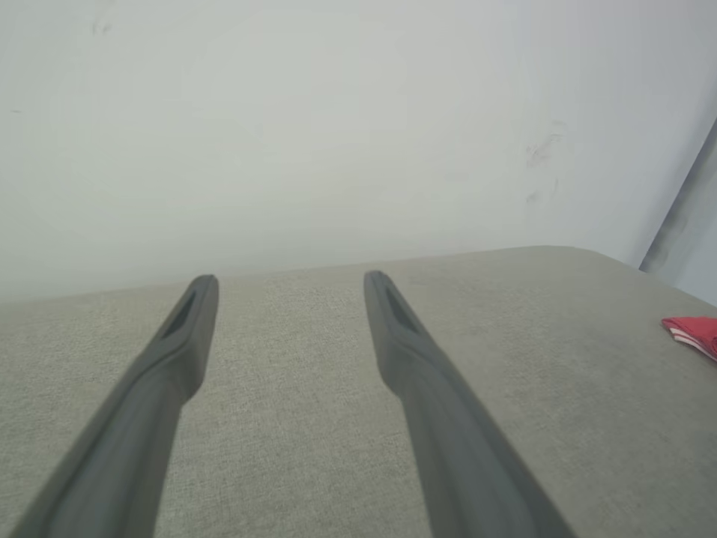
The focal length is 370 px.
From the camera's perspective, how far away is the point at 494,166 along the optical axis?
2.337ft

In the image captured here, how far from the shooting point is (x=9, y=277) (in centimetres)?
44.4

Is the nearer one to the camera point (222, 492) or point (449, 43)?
point (222, 492)

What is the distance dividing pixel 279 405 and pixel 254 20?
1.493 feet

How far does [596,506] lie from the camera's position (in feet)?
0.747

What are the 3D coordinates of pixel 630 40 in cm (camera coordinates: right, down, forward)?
(50.0, -42.3, 70.8)

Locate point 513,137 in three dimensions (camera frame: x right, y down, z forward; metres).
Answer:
(0.278, -0.240, 0.698)

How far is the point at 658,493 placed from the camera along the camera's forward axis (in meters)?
0.243

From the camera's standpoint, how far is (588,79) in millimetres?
709

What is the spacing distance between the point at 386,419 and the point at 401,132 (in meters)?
0.475

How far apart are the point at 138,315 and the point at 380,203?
0.434m

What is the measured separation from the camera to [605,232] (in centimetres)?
95.5

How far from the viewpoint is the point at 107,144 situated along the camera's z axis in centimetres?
42.7

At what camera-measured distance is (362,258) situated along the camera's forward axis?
684 mm

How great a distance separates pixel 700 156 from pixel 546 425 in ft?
3.457

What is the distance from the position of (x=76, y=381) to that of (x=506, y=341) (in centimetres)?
35.2

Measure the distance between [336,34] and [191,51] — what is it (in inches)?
7.68

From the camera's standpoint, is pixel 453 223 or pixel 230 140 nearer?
pixel 230 140

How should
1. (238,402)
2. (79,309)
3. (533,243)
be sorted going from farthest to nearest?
1. (533,243)
2. (79,309)
3. (238,402)

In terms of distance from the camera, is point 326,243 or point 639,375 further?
point 326,243

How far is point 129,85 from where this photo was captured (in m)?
0.408

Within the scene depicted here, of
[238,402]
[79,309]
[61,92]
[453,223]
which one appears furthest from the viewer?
[453,223]

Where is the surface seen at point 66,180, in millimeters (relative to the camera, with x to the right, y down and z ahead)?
(-379, -115, 424)
